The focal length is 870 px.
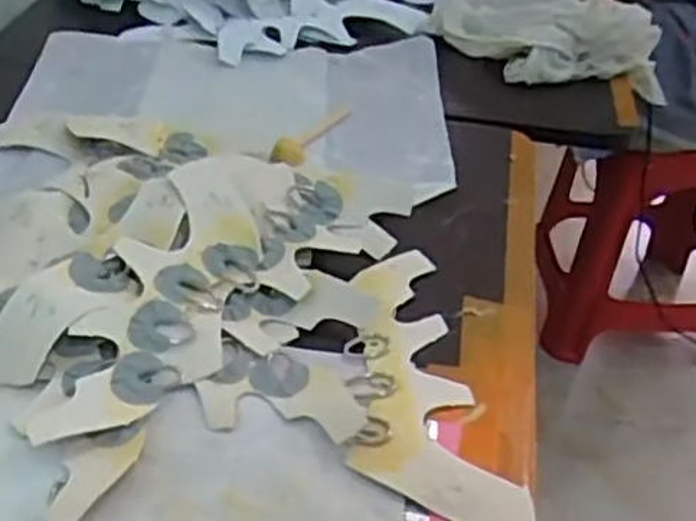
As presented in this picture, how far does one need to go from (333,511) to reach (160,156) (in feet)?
1.16

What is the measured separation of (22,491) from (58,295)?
116mm

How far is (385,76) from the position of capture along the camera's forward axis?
78.7 centimetres

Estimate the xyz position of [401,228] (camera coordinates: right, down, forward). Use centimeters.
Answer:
(3.7, -2.2, 61.1)

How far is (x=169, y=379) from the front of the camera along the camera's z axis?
0.47 metres

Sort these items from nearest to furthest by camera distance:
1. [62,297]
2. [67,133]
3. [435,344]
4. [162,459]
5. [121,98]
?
1. [162,459]
2. [62,297]
3. [435,344]
4. [67,133]
5. [121,98]

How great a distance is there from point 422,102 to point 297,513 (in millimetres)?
436

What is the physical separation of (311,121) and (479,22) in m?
0.27

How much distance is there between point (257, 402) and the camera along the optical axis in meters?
0.47

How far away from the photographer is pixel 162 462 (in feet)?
1.41

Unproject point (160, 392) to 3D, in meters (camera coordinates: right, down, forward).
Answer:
(-0.101, 0.071, 0.461)

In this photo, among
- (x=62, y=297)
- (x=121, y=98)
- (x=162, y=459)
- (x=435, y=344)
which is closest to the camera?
(x=162, y=459)

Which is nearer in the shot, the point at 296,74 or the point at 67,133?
the point at 67,133

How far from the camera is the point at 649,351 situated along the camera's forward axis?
1.71 m

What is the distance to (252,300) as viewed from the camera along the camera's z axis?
1.737 ft

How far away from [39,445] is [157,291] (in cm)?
11.4

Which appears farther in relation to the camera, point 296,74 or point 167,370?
point 296,74

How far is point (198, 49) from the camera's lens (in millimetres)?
841

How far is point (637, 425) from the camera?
1581 millimetres

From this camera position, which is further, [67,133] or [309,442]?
[67,133]

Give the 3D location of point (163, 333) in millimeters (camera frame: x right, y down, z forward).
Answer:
(-103, 41, 480)

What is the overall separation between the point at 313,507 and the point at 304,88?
0.43 metres

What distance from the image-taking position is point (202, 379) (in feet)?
1.56
